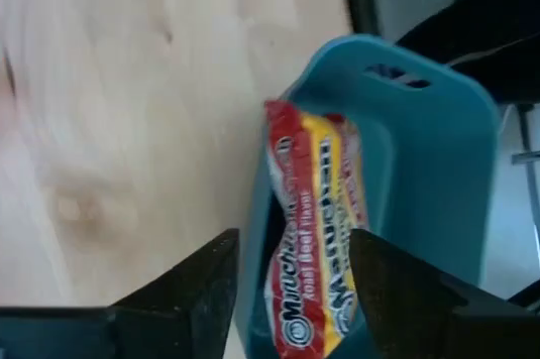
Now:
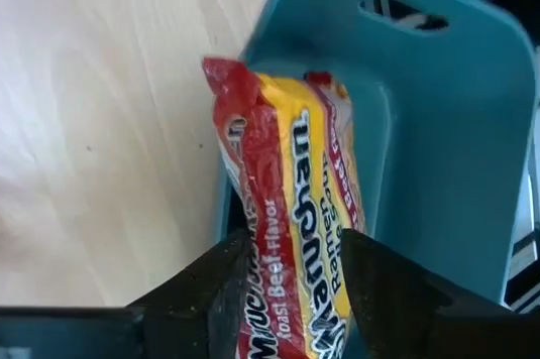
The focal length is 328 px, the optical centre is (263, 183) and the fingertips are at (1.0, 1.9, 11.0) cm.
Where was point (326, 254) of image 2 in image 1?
[339, 240]
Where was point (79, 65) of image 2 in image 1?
[164, 100]
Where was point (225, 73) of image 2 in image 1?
[278, 112]
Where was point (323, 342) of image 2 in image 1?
[337, 302]
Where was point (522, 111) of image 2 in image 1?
[485, 150]
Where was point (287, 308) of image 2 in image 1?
[312, 271]
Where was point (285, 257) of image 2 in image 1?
[313, 234]
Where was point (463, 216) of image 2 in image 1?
[447, 226]
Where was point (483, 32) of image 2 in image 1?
[456, 91]
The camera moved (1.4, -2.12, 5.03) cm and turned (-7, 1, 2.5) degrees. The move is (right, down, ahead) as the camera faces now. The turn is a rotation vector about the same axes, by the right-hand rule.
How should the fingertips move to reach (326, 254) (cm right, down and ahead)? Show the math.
Same point in image 1: (339, 240)
Lens distortion: small
Corrected for the turn = (339, 240) rotated by (7, -1, -2.5) degrees = (334, 196)
Shift in y = 196 − 254 = -58 px
Pixels from centre = 196 − 183 = 13 px
Depth = (focal length × move down − pixels from centre × move ahead) ÷ shift = (328 × (-2.12) − 13 × 5.03) ÷ (-58) = (-695.36 − 65.39) ÷ (-58) = -760.75 ÷ (-58) = 13.1 cm
Right of the camera = (x − centre x) × depth ÷ focal length = (326 − 263) × 13.1 ÷ 328 = 2.5 cm
Down from the camera = (y − centre y) × depth ÷ focal length = (254 − 183) × 13.1 ÷ 328 = 2.8 cm
Offset = (right, down, depth) − fingertips = (2.5, 2.8, 13.1) − (1.0, 1.9, 11.0) = (1.5, 0.9, 2.1) cm
Between the fingers? no
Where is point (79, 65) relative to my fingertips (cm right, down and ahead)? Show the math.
Same point in image 1: (164, 100)
Lens distortion: small
Corrected for the turn = (164, 100) rotated by (7, -1, -2.5) degrees = (149, 60)
Shift in x = 149 − 79 = 70 px
Pixels from centre = 149 − 263 = -114 px
Depth = (focal length × move right − pixels from centre × move ahead) ÷ shift = (328 × 1.4 − (-114) × 5.03) ÷ 70 = (459.2 − (-573.42)) ÷ 70 = 1032.62 ÷ 70 = 14.8 cm
Right of the camera ≈ -8.5 cm
Down from the camera ≈ -5.4 cm
Offset = (right, down, depth) − fingertips = (-8.5, -5.4, 14.8) − (1.0, 1.9, 11.0) = (-9.5, -7.3, 3.8) cm
Between the fingers? no
